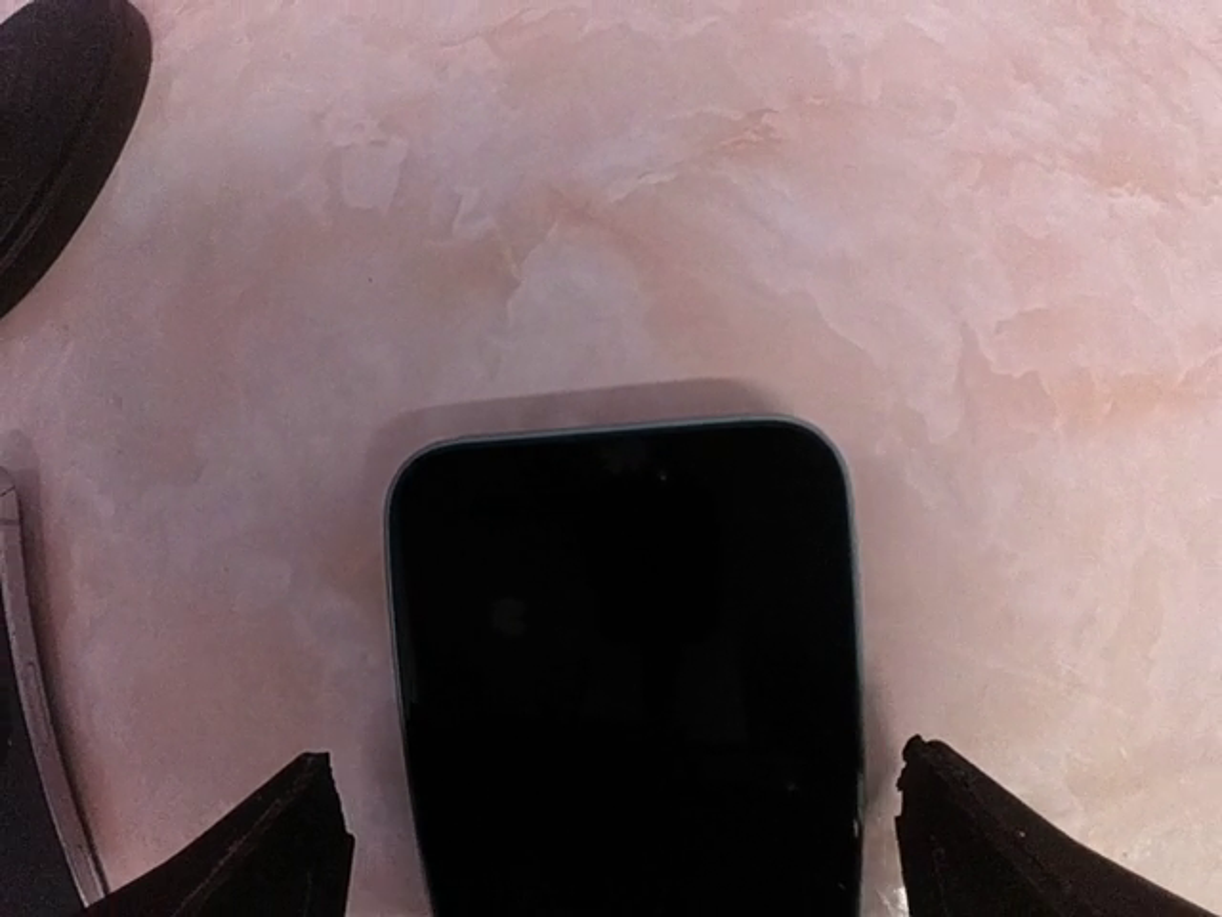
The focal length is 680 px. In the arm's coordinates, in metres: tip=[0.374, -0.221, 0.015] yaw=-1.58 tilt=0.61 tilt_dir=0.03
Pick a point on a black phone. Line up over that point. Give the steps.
Black phone: pixel (621, 650)
Going straight down, the gripper lands at: (621, 793)
Offset right in the picture ≈ 0.001 m
Offset up in the picture ≈ 0.023 m
Picture right, in the arm's axes = (cos(yaw), sin(yaw)) = (cos(-1.58), sin(-1.58)) = (-0.009, -1.000)
Picture up, in the arm's axes = (-sin(yaw), cos(yaw)) = (1.000, -0.009)
Move = offset right × picture right + offset up × picture up = 0.001 × (-0.009, -1.000) + 0.023 × (1.000, -0.009) = (0.023, -0.001) m
Goal = tip + move = (0.374, -0.221) + (0.023, -0.001) = (0.397, -0.222) m
Distance to move = √(0.023² + (-0.001)²) = 0.023 m
Already lined up (within 0.02 m)? 0.023 ≥ 0.02, so no
